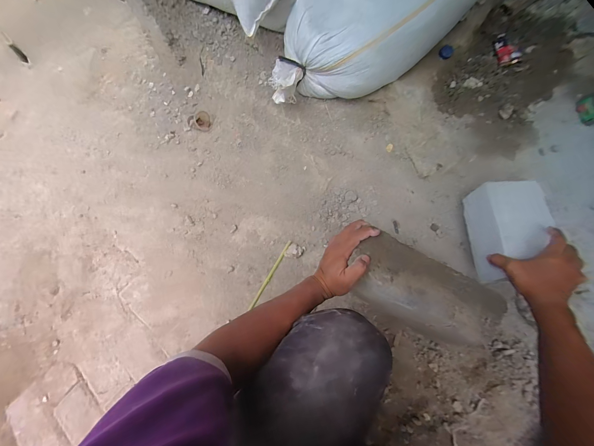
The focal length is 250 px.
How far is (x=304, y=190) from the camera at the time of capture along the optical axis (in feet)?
2.39

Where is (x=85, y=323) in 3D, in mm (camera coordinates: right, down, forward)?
(-653, 309, 771)

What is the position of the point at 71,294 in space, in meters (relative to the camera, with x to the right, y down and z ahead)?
(-0.724, 0.230, 0.805)

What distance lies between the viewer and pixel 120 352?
731 mm

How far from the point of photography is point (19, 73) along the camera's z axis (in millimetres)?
1141

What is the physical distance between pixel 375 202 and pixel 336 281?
13.04 inches

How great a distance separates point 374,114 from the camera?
701 mm

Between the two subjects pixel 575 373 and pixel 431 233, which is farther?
pixel 431 233

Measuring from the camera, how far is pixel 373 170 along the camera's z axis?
0.69 meters

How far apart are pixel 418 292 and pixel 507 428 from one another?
404mm

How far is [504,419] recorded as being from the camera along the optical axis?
52.9cm

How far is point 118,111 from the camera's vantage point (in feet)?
3.27

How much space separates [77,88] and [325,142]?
3.708ft

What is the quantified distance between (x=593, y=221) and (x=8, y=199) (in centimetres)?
175.8

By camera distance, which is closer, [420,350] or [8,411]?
[420,350]

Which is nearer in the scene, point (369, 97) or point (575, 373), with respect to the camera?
point (575, 373)

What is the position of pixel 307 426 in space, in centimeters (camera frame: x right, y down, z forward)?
(1.3, 23.6, 29.1)

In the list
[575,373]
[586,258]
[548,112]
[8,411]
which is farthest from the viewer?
[8,411]

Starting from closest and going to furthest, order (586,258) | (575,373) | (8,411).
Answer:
1. (575,373)
2. (586,258)
3. (8,411)

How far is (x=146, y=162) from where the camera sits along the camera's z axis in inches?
34.99

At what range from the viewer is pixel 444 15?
56.8cm

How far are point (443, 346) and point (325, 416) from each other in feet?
1.44

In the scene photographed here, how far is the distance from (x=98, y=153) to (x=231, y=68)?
591 mm
